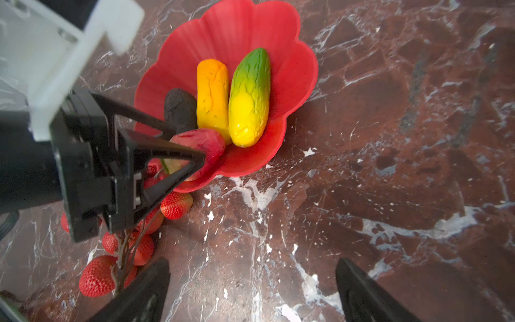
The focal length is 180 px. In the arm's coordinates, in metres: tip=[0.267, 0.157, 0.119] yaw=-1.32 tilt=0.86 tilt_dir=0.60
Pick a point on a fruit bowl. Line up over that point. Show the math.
Fruit bowl: at (240, 26)
Where the gripper would land: (288, 245)
Error right in the picture ≈ -0.041 m
Error up in the picture ≈ 0.273 m
Picture right, in the arm's axes = (cos(yaw), sin(yaw)) = (cos(-1.32), sin(-1.32)) = (0.248, -0.969)
Picture up, in the arm's axes = (-sin(yaw), cos(yaw)) = (0.969, 0.248)
Move = error right * picture right + error up * picture up = -0.041 * (0.248, -0.969) + 0.273 * (0.969, 0.248) = (0.254, 0.107) m
New position = tip + move = (0.267, 0.157) + (0.254, 0.107) = (0.521, 0.264) m
Distance to move = sqrt(0.254^2 + 0.107^2) = 0.276 m
Lined up before the move (within 0.02 m)? 0.276 >= 0.02, so no
